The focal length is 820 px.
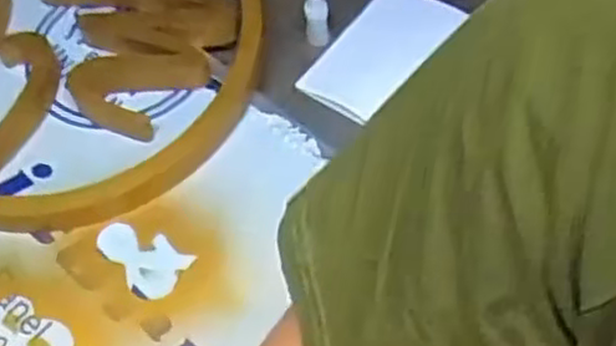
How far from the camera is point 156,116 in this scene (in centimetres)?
96.9

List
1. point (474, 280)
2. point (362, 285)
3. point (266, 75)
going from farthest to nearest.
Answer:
point (266, 75), point (362, 285), point (474, 280)

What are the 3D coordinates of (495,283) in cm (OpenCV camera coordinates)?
(5.3, 3.1, 23.5)

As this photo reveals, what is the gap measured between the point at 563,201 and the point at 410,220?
0.064 metres

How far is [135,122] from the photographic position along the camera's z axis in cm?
94.2

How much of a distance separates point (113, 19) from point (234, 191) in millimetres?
278

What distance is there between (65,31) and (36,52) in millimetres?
62

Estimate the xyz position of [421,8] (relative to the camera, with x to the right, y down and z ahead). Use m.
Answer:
(0.144, -0.211, 1.049)

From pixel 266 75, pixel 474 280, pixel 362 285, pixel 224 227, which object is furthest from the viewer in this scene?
pixel 266 75

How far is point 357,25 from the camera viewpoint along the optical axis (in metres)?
1.025

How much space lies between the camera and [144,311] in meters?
0.848

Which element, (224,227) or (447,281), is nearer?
(447,281)

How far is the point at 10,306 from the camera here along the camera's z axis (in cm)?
85.6

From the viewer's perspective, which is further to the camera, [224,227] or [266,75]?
[266,75]

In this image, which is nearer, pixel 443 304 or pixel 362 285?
pixel 443 304

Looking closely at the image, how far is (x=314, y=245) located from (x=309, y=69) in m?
0.715

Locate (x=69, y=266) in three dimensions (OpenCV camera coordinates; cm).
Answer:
(-25.7, 10.1, 87.8)

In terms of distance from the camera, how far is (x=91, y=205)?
2.911ft

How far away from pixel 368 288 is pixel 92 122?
753 millimetres

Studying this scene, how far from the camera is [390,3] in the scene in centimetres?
104.7

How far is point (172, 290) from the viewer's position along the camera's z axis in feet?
2.822

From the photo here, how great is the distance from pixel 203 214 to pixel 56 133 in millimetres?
224

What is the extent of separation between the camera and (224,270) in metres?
0.882
